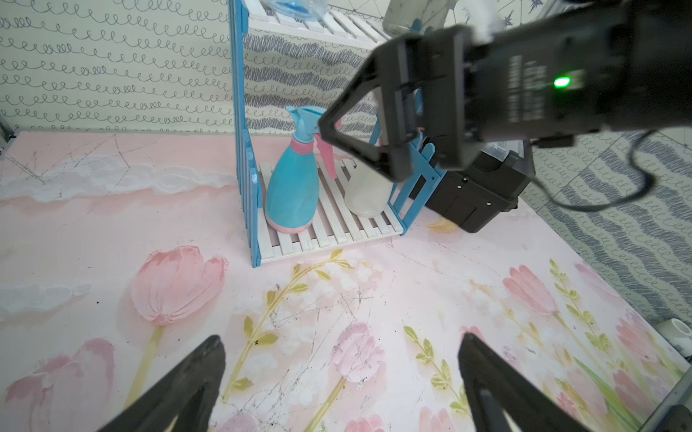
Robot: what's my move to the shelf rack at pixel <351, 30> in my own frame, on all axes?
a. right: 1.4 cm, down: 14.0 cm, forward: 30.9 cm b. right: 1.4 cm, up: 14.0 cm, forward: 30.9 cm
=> b.
